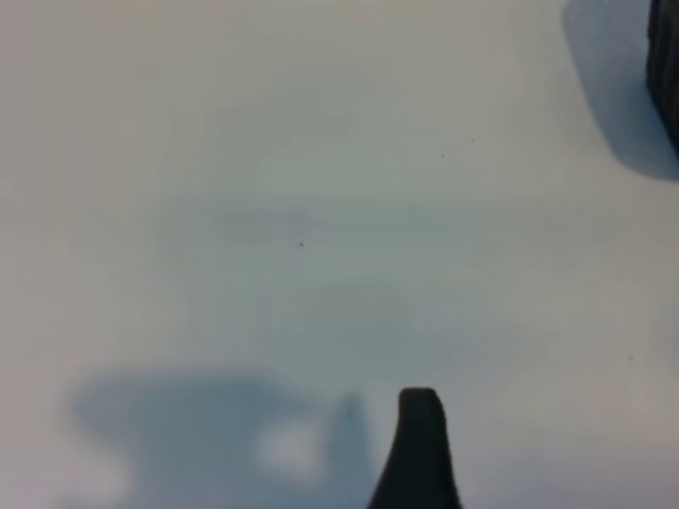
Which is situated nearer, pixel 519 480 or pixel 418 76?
pixel 519 480

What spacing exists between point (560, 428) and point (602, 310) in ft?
0.208

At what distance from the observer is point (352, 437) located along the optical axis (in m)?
0.230

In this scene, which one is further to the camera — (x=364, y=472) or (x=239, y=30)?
(x=239, y=30)

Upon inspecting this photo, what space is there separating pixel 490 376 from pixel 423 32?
0.230 metres

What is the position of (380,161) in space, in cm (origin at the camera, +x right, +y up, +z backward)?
(1.9, 4.4, -30.5)

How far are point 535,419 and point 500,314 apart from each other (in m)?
0.049

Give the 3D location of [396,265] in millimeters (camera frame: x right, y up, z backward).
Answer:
(25, -13, -272)

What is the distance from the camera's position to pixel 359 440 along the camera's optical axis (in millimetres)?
229

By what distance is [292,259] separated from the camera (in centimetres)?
27.3

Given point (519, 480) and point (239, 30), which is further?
point (239, 30)

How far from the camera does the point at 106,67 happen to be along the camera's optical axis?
0.337m

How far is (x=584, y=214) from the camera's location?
29.1 cm

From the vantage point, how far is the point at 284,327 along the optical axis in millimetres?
254

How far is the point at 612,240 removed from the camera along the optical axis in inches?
11.18

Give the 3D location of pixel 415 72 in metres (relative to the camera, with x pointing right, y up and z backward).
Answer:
(0.043, 0.105, -0.342)

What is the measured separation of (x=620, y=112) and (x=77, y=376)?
0.323m

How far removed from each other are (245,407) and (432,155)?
16.8cm

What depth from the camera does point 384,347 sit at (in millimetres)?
250

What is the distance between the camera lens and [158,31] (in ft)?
1.162

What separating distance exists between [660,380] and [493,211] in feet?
0.357
